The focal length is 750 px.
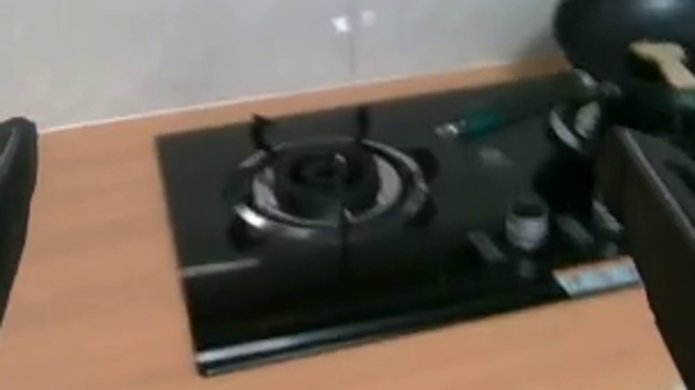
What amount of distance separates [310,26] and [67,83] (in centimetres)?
31.0

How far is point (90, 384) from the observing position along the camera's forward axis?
537 millimetres

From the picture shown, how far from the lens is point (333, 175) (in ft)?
2.415

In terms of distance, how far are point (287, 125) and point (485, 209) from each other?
0.268m

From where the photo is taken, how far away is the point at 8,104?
2.845ft

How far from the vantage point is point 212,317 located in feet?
1.943

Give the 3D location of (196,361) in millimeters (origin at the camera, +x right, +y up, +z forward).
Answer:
(-114, -124, 557)

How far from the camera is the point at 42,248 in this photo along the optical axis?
0.668 metres

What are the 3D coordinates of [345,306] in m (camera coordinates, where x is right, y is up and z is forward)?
(-0.004, -0.089, 0.608)

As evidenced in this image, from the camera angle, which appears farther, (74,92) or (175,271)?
(74,92)

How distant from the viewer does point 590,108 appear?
0.798 m

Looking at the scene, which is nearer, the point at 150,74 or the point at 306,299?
the point at 306,299

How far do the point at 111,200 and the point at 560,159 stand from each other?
0.457 meters

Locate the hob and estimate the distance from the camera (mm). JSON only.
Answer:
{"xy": [457, 221], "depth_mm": 697}

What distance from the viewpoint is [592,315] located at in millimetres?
603

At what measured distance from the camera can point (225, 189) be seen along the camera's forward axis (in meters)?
0.737

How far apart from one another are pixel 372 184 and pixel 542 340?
0.229 meters
